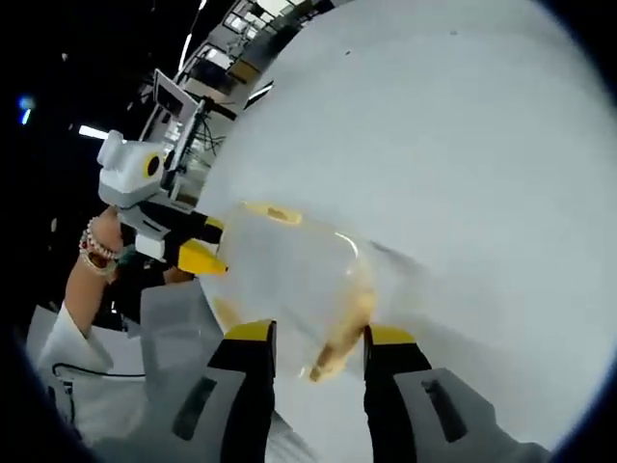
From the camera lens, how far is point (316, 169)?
24.8 centimetres

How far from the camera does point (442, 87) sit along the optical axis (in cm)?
14.9

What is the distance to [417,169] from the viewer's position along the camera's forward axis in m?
0.160

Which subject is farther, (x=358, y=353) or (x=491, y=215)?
(x=358, y=353)

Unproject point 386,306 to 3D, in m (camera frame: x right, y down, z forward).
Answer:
(0.058, 0.059, 0.153)

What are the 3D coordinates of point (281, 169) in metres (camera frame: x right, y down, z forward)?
(-0.053, -0.102, 0.304)

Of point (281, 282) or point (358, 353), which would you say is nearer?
point (358, 353)

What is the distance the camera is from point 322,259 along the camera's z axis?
208mm

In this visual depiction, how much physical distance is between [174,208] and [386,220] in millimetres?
233

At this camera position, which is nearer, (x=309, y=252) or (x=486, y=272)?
(x=486, y=272)

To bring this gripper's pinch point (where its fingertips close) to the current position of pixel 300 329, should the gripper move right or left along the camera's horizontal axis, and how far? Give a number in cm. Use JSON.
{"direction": "left", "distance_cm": 2.8}

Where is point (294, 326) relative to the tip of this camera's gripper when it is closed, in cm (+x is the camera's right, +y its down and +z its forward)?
(-3.4, 4.7, 8.4)

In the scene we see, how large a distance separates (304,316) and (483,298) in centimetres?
17.2

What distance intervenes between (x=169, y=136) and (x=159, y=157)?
5.253 meters

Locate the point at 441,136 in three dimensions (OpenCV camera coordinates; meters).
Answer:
(0.117, -0.091, 0.148)

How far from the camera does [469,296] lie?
11.1cm

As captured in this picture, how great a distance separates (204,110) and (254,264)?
66.8cm

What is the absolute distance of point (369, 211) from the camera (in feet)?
0.607

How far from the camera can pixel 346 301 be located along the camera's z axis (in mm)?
178

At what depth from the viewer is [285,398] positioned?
191 mm

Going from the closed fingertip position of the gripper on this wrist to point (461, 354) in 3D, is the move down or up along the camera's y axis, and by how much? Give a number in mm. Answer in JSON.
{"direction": "down", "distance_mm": 32}

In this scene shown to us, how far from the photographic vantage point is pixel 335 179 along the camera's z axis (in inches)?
8.75

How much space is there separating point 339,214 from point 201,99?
71.1 cm

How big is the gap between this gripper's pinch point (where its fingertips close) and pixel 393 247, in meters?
0.078

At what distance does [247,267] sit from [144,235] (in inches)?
6.95

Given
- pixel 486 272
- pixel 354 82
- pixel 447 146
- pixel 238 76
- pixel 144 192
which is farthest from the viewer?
pixel 238 76

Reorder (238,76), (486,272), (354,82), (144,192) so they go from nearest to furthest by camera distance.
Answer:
(486,272) < (144,192) < (354,82) < (238,76)
